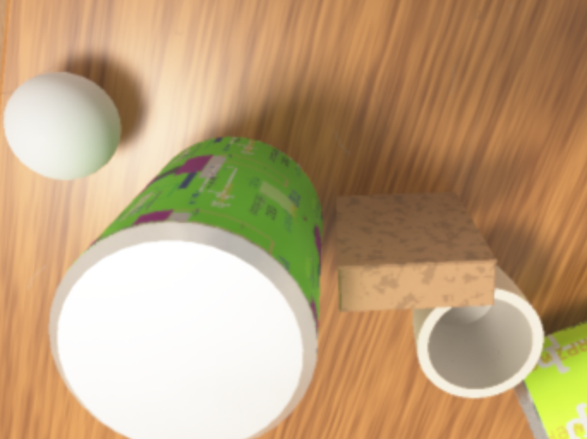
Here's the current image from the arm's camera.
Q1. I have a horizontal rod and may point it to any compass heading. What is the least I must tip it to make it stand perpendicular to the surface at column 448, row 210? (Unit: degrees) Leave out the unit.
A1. 0

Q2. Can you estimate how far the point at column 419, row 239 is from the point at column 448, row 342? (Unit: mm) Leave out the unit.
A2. 78

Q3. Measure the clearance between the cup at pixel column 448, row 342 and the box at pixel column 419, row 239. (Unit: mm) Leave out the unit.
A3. 6

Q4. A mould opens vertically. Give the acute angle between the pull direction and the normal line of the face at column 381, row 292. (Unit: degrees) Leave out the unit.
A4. 0

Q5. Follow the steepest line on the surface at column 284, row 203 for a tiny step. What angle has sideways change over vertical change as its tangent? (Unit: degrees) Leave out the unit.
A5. 0

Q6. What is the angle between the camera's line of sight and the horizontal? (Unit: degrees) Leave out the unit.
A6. 70

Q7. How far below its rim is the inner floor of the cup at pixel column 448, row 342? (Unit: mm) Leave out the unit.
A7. 46

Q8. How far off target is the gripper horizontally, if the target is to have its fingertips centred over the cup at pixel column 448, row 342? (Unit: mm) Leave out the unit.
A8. 59

